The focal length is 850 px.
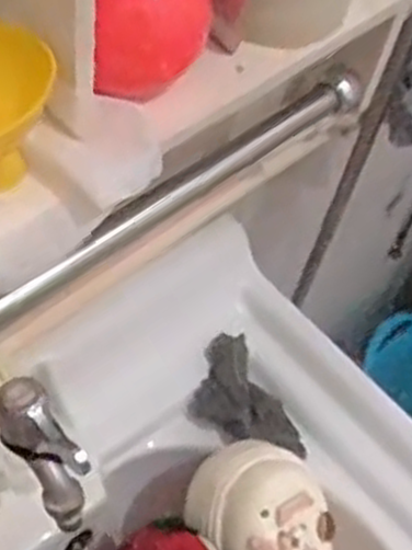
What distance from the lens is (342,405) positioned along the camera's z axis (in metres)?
0.702

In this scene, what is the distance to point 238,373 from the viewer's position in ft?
2.279

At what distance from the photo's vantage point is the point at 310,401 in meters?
0.709

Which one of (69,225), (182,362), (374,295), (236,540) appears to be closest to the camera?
(69,225)

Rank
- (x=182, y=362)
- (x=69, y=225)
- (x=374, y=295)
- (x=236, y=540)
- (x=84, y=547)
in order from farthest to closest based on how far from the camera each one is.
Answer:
(x=374, y=295) > (x=182, y=362) > (x=84, y=547) > (x=236, y=540) > (x=69, y=225)

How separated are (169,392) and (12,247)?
1.235 feet

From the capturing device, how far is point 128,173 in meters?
0.371

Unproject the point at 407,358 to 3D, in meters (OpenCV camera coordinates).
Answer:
(0.324, 0.135, 1.413)

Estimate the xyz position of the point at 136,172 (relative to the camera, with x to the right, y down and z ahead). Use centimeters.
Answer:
(-3.1, -4.5, 37.4)

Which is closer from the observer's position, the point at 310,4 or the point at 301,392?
the point at 310,4

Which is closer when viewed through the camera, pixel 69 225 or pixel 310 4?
pixel 69 225

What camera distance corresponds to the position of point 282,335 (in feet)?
2.391

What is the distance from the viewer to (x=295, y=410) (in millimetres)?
709

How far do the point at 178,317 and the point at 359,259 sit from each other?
69.7 centimetres

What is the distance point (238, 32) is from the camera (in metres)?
0.429

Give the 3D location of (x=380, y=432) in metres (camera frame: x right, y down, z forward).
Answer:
(0.138, 0.125, 0.692)

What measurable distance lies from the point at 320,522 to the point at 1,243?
0.370 m

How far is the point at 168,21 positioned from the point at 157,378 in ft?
1.261

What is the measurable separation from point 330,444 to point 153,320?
0.174m

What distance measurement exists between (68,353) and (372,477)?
0.257 metres

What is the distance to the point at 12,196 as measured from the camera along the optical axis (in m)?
0.365

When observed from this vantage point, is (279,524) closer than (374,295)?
Yes

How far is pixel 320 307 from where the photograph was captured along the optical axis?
144.2cm
